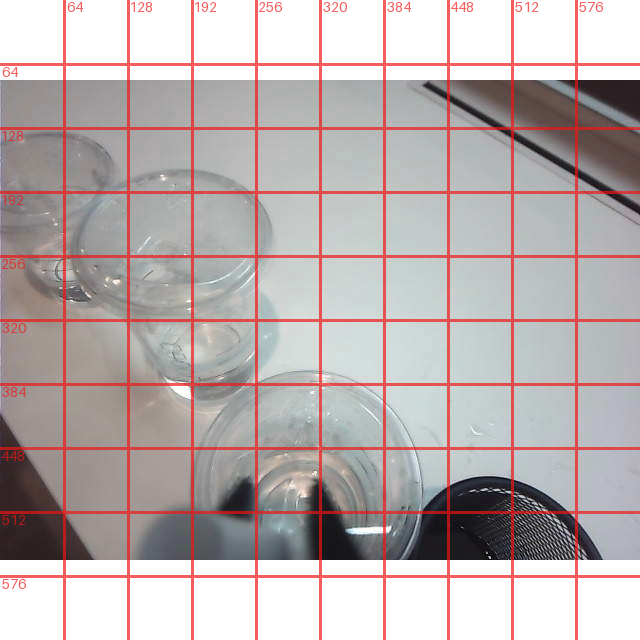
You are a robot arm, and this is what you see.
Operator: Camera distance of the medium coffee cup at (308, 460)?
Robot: Around 19.5 cm
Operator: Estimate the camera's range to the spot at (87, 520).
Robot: Around 28.5 cm
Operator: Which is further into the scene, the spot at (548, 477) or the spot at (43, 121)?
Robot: The spot at (43, 121)
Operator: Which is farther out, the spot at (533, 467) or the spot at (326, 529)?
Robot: The spot at (533, 467)
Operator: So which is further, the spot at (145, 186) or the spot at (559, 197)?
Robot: The spot at (559, 197)
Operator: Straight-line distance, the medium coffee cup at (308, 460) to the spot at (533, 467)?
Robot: Around 20.7 cm
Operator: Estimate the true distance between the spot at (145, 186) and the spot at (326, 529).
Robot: Around 21.6 cm
